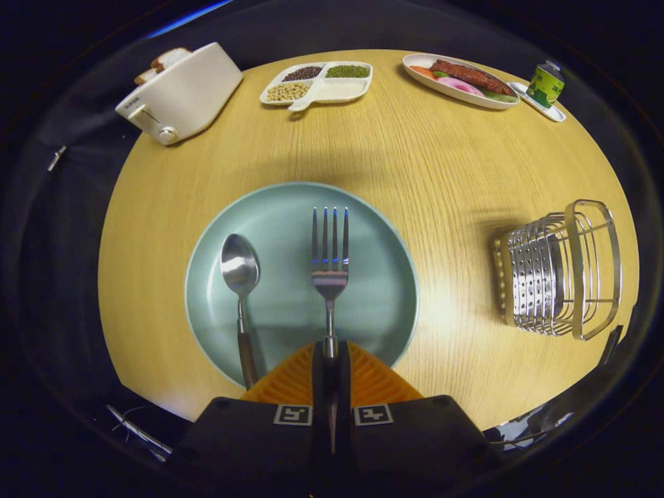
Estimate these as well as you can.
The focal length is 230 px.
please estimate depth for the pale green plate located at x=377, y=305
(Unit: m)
Around 0.173 m
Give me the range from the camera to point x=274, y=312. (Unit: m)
Around 0.187 m
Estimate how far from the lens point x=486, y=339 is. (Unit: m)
Around 0.150 m
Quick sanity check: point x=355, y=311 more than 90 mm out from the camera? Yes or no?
Yes
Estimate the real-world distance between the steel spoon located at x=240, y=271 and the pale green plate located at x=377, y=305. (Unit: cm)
Around 12.4 cm
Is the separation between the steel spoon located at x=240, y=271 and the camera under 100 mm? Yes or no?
No
